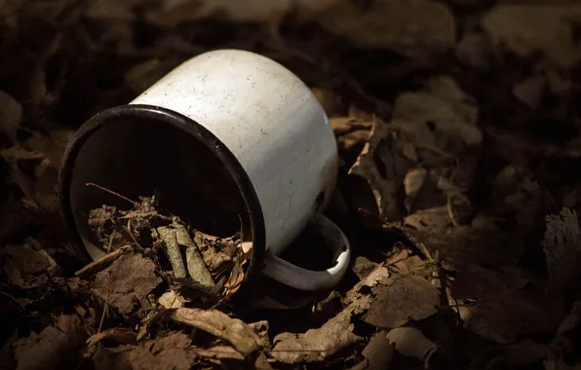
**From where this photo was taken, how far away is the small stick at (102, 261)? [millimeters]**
413 millimeters

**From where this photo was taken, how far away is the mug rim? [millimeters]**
383 millimeters

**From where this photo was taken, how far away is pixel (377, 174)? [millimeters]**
456 millimeters

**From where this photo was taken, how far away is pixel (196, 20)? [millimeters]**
557 millimeters

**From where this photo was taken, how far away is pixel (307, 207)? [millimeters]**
419 millimeters

